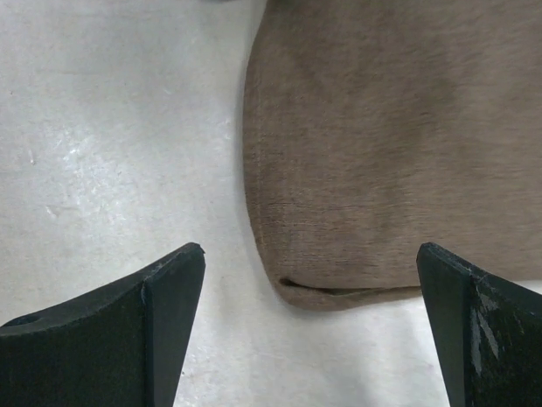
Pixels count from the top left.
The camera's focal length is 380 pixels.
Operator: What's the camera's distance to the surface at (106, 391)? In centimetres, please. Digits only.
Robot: 8.4
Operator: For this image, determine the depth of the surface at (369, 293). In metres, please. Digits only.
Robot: 0.202
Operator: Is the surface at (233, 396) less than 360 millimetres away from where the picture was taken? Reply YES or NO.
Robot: YES
